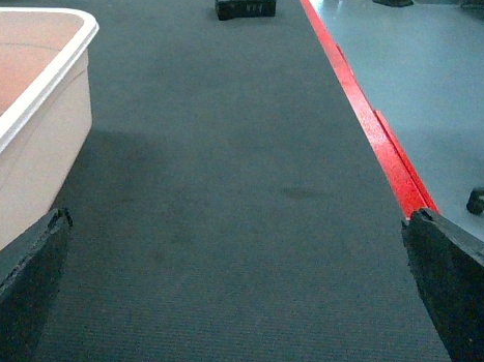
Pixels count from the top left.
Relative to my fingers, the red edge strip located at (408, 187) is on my right.
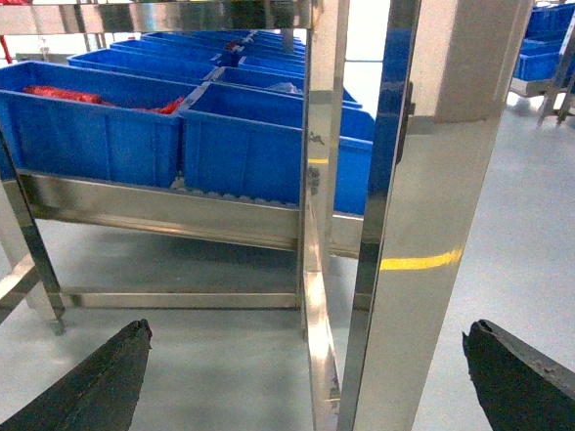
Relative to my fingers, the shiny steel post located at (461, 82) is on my right.
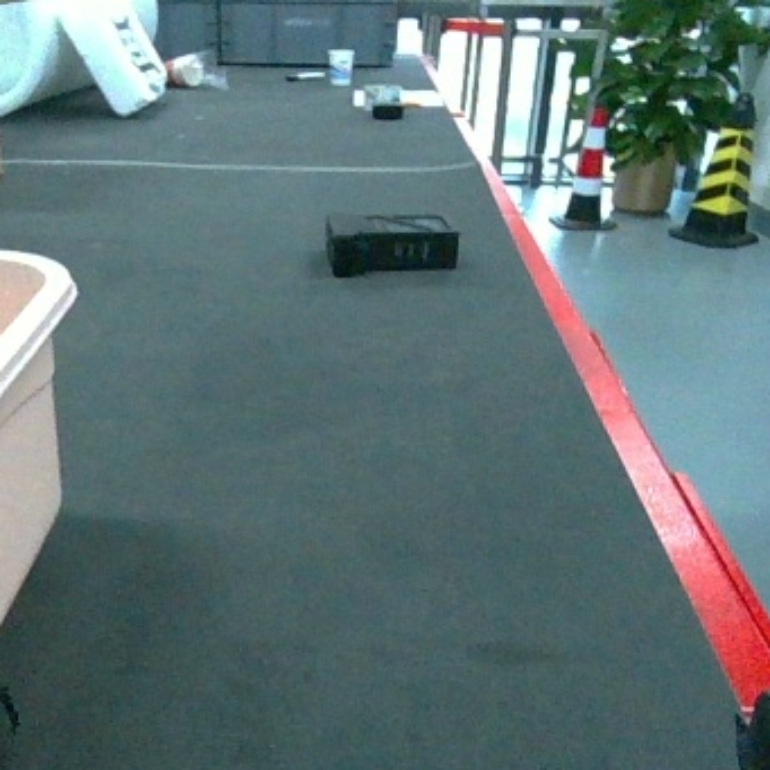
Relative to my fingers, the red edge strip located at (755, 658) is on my right.
